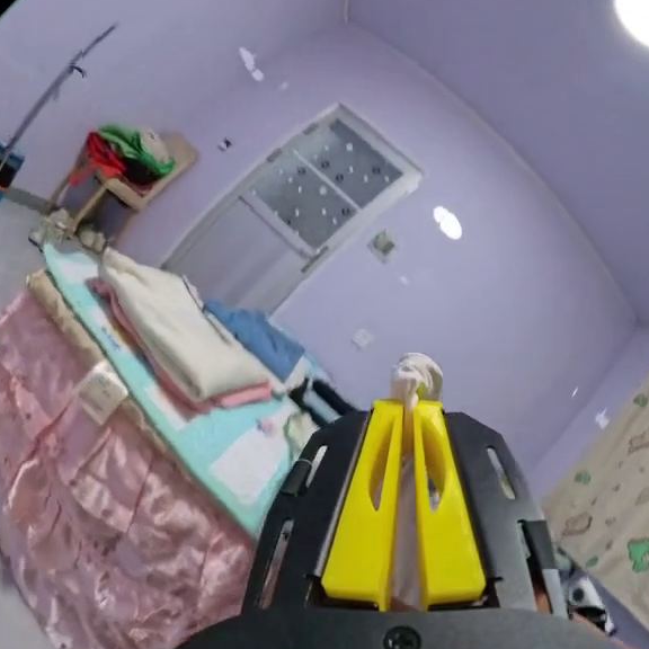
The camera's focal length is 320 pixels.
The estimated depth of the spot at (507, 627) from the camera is 0.030 meters.
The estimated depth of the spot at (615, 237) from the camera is 1.633 meters.
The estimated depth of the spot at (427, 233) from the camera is 2.016 meters.
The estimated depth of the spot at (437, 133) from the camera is 2.062 meters.
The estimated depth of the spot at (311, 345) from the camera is 2.010 meters.
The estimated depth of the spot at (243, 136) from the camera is 2.103 meters.
